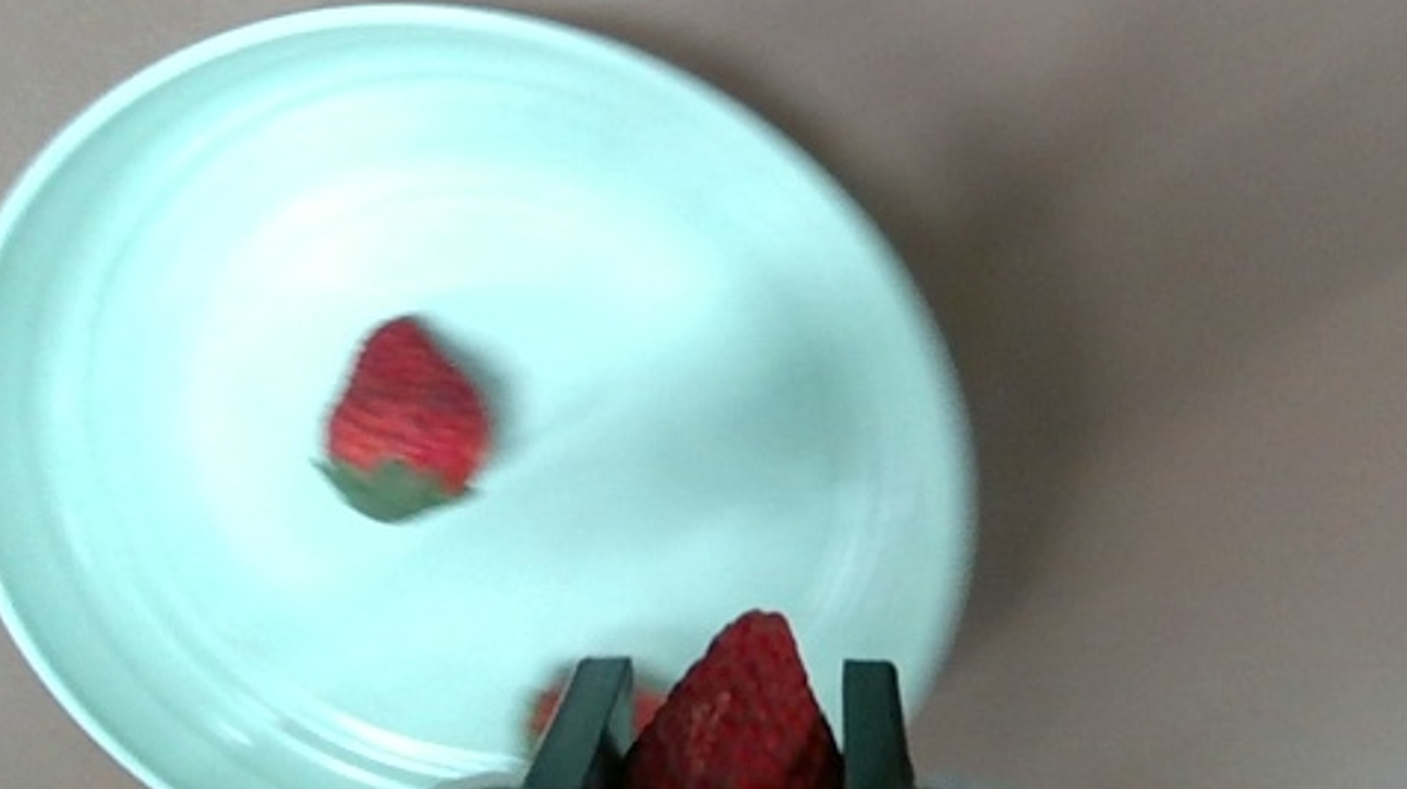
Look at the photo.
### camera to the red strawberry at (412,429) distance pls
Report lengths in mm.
213 millimetres

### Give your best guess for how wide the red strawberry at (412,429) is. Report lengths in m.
0.030 metres

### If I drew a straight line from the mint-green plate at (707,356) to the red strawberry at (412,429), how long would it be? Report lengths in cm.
5.8 centimetres

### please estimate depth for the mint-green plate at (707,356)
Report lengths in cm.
23.2 centimetres

